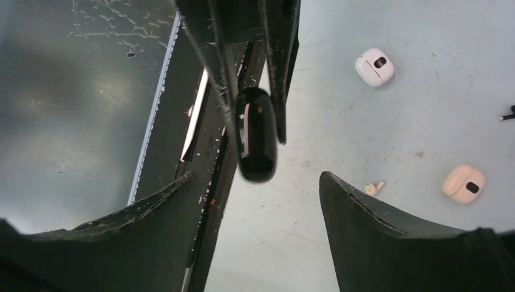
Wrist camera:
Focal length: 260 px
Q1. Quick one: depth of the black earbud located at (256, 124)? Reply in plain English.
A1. In this image, the depth of the black earbud located at (256, 124) is roughly 13.6 centimeters.

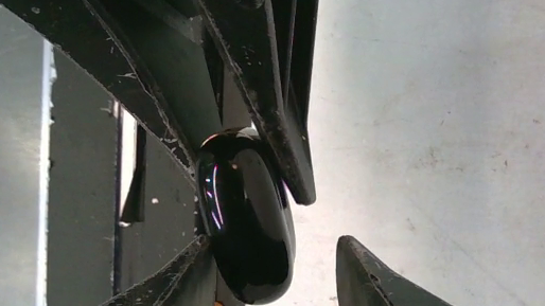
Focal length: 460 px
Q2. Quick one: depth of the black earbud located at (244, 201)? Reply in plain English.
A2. In this image, the depth of the black earbud located at (244, 201) is roughly 12.7 centimeters.

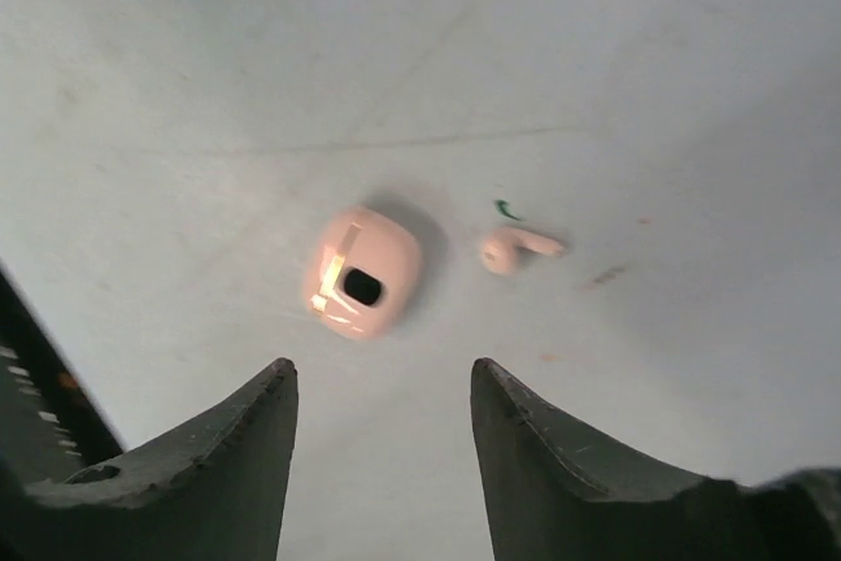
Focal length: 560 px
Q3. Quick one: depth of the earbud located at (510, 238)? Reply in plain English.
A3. In this image, the depth of the earbud located at (510, 238) is roughly 22.1 centimeters.

